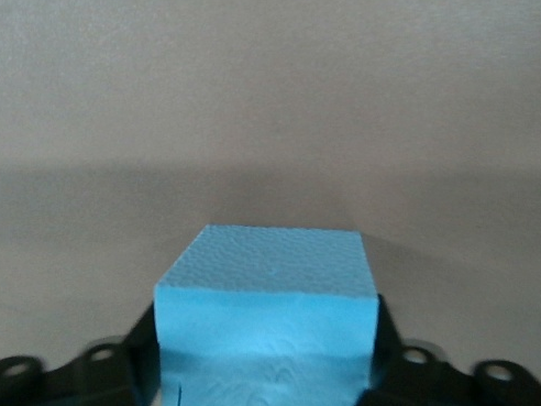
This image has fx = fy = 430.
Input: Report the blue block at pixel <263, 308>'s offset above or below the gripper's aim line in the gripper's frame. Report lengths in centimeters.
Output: It's 2.9 centimeters up.
